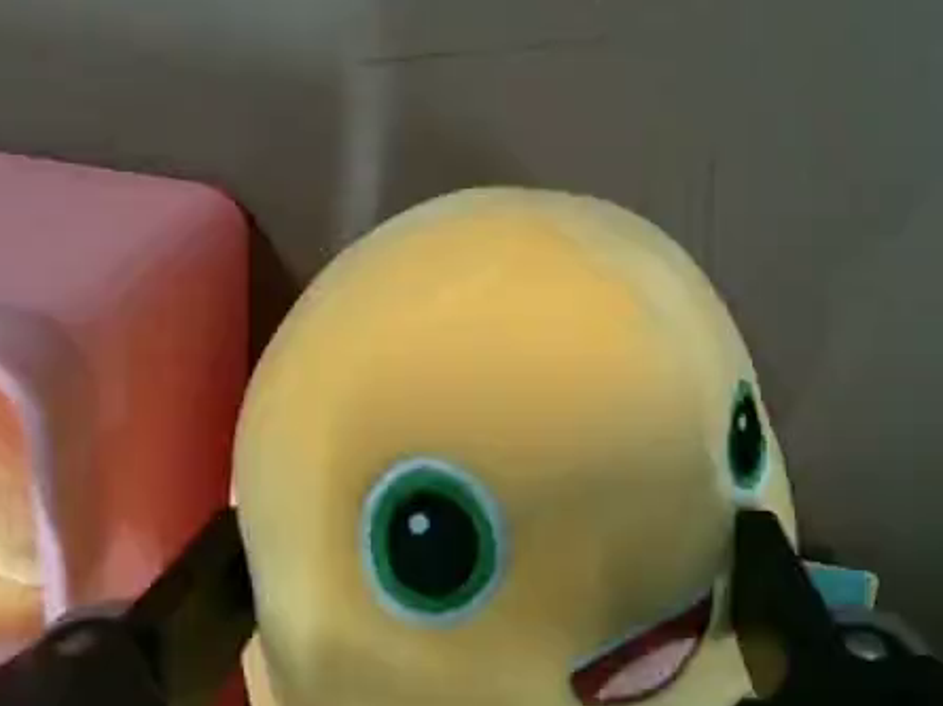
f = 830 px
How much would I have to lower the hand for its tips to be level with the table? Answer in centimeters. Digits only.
7.4

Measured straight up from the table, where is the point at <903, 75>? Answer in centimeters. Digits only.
0.0

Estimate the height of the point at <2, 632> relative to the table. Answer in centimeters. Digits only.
4.7

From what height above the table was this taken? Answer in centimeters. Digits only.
20.1

